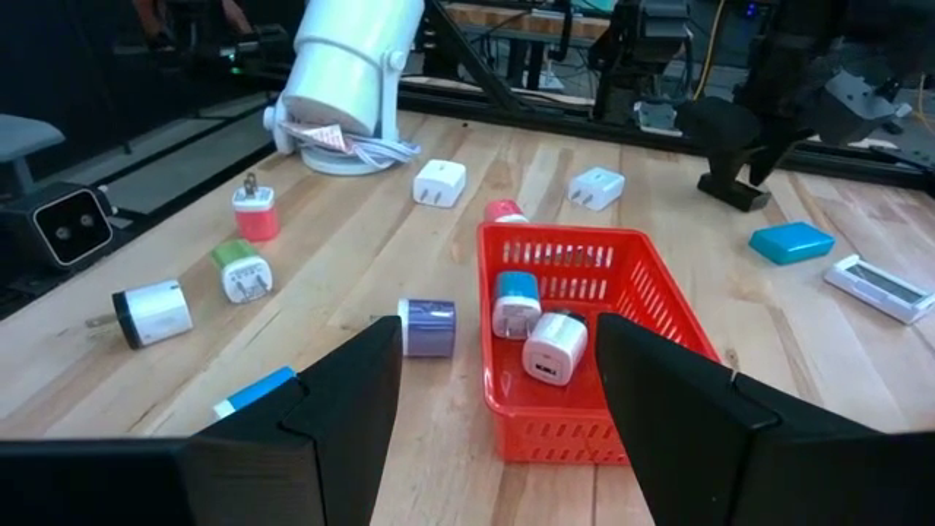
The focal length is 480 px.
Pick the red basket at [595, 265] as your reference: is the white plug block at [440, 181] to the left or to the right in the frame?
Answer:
left
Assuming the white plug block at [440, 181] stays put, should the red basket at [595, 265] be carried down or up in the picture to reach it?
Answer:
up
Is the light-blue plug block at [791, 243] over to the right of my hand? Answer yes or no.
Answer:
yes
